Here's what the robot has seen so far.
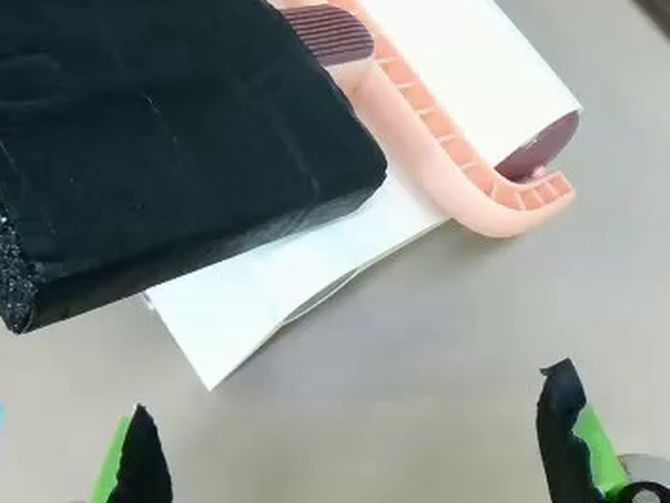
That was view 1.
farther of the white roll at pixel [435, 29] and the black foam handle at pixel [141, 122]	the white roll
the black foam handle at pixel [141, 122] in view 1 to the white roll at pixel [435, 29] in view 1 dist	10.4 cm
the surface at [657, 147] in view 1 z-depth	23.3 cm
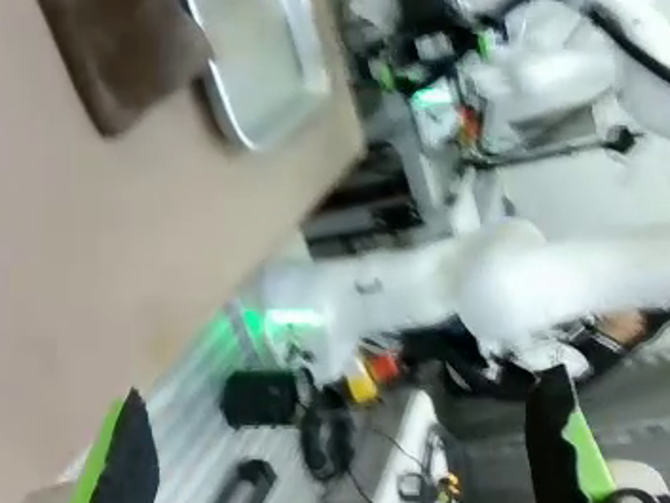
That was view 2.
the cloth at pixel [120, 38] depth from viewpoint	51.5 cm
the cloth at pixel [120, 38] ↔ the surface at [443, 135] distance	172.8 cm
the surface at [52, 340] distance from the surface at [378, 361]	76.5 cm
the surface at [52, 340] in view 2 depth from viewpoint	43.6 cm
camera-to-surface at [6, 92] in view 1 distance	10.4 cm
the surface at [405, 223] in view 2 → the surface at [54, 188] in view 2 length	176.1 cm
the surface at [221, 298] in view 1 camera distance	20.8 cm
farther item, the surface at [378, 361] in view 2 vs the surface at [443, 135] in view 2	the surface at [443, 135] in view 2
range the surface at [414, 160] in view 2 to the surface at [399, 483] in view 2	111.4 cm
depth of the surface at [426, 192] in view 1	18.5 cm
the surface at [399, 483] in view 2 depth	112.4 cm
